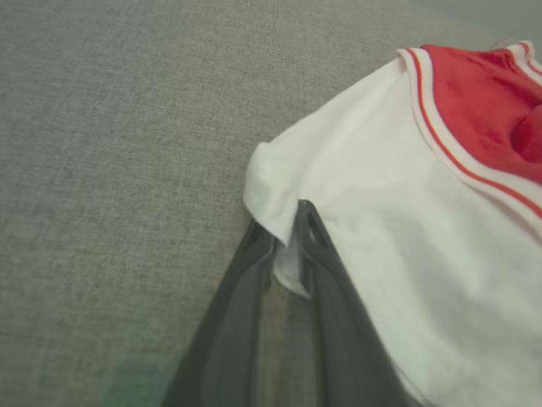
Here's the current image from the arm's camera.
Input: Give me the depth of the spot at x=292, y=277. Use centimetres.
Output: Close to 9.1 cm.
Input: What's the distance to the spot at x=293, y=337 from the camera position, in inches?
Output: Approximately 3.4 in.
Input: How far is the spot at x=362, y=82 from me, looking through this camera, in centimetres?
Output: 14.2 cm, roughly.
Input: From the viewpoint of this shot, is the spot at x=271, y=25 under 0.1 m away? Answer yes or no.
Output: No.
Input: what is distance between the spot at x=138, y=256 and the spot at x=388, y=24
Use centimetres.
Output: Close to 22.1 cm.
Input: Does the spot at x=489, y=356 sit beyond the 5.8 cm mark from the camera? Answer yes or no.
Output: Yes.
